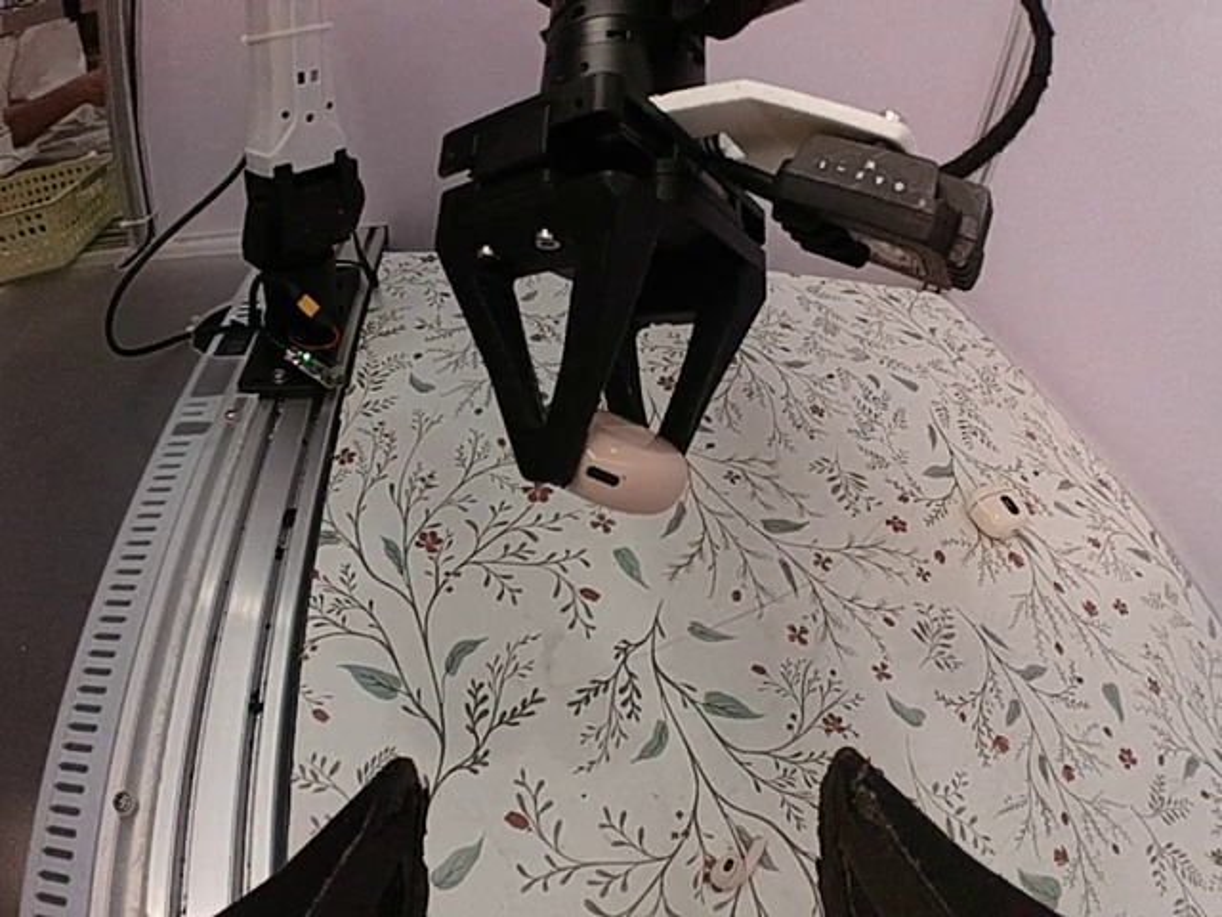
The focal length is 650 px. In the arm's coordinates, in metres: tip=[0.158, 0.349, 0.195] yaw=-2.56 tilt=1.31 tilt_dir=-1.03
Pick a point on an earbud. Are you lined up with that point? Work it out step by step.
Earbud: pixel (631, 472)
Going straight down, the gripper lands: below the picture
Gap right in the picture ≈ 0.007 m
Gap up in the picture ≈ 0.094 m
Picture right, in the arm's axes = (cos(yaw), sin(yaw)) = (cos(-2.56), sin(-2.56)) = (-0.836, -0.549)
Picture up, in the arm's axes = (-sin(yaw), cos(yaw)) = (0.549, -0.836)
Move = gap right × picture right + gap up × picture up = 0.007 × (-0.836, -0.549) + 0.094 × (0.549, -0.836) = (0.046, -0.082) m
Target = tip + move = (0.158, 0.349) + (0.046, -0.082) = (0.204, 0.267) m
Length of the move = √(0.046² + (-0.082)²) = 0.094 m
Lined up (within 0.02 m)? 0.094 ≥ 0.02, so no
